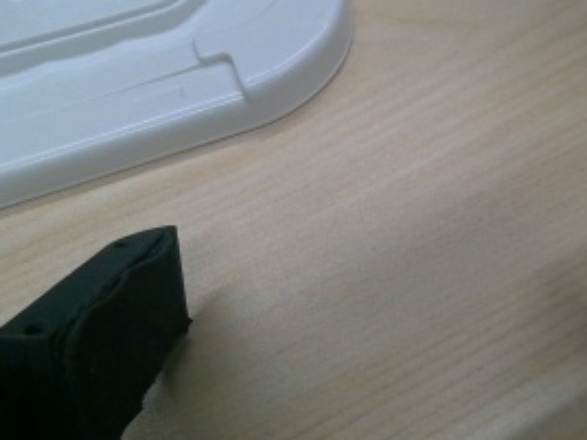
Of the spot at pixel <119, 213> and the spot at pixel <555, 329>, the one sitting further away is the spot at pixel <119, 213>.
Of the white lid @ <110, 82> and the spot at pixel <364, 250>, the one sitting further away is the white lid @ <110, 82>.
Of the spot at pixel <110, 292> and the spot at pixel <14, 300>, the one sitting further away is the spot at pixel <14, 300>.
